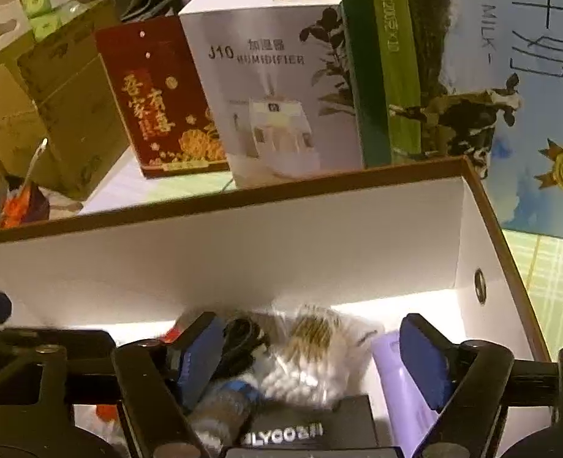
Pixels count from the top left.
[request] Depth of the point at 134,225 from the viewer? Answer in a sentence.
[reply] The point at 134,225 has a depth from the camera of 26.4 centimeters.
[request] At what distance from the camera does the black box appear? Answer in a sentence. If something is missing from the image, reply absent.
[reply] The photo places the black box at a depth of 21.7 centimeters.
